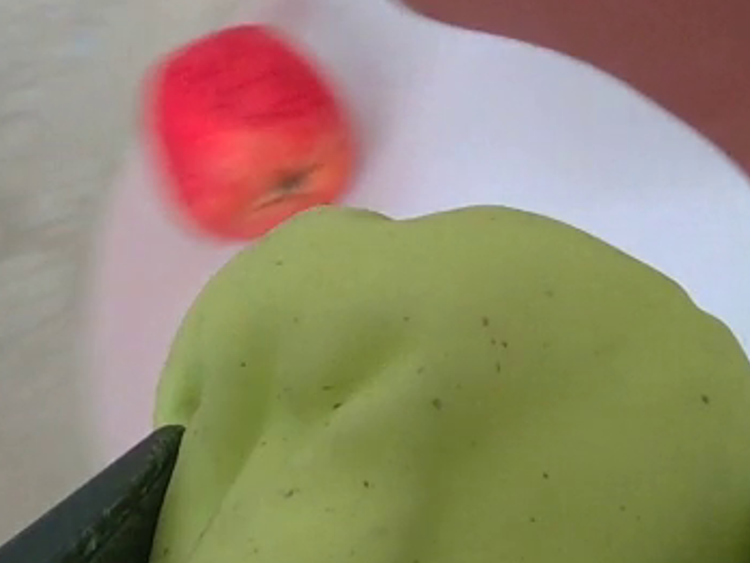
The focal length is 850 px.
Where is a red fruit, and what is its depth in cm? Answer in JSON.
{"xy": [251, 139], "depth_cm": 23.1}
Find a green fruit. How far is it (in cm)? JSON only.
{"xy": [470, 473], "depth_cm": 7.2}
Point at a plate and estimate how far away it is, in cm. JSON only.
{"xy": [563, 63], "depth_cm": 27.0}
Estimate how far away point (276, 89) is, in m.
0.238
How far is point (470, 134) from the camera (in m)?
0.273
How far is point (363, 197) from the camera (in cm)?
27.8
